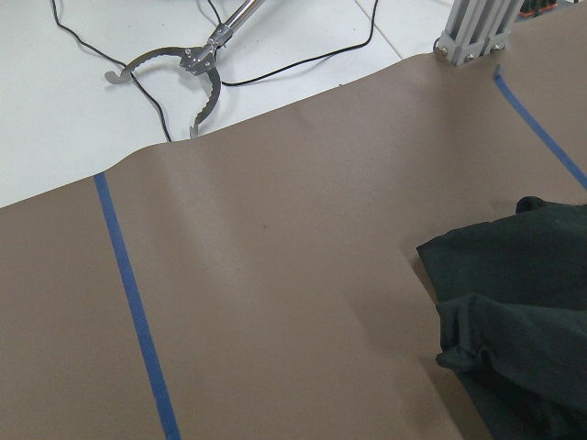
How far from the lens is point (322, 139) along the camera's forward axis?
1.340ft

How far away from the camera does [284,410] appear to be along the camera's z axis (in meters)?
0.303

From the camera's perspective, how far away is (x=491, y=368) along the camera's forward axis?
305 millimetres

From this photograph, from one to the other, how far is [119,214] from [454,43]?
360 millimetres

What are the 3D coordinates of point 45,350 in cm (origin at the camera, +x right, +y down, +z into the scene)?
(-19.0, 9.8, 32.6)

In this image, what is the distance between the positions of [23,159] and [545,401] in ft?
1.971

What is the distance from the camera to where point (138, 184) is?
0.389 m

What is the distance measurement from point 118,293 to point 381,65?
459 millimetres

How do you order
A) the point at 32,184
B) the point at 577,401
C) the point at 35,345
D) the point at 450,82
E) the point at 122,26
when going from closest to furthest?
the point at 577,401 < the point at 35,345 < the point at 450,82 < the point at 32,184 < the point at 122,26

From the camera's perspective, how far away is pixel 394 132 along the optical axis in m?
0.410

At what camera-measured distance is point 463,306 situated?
0.317 meters

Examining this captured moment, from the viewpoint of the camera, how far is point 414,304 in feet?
1.099

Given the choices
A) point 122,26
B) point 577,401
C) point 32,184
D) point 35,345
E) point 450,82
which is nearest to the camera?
point 577,401

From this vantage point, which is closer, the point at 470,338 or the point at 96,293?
the point at 470,338

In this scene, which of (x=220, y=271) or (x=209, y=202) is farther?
(x=209, y=202)

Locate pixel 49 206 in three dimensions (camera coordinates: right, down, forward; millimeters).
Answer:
(-219, -14, 382)

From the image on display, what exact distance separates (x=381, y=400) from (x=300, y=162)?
0.212m

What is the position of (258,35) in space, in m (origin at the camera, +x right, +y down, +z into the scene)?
(-0.053, -0.276, 0.628)

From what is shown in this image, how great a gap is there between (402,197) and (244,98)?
0.293m

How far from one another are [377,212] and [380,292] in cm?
7.3

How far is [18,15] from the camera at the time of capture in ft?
2.167

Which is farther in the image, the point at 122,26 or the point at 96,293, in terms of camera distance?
the point at 122,26

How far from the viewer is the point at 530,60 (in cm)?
44.7
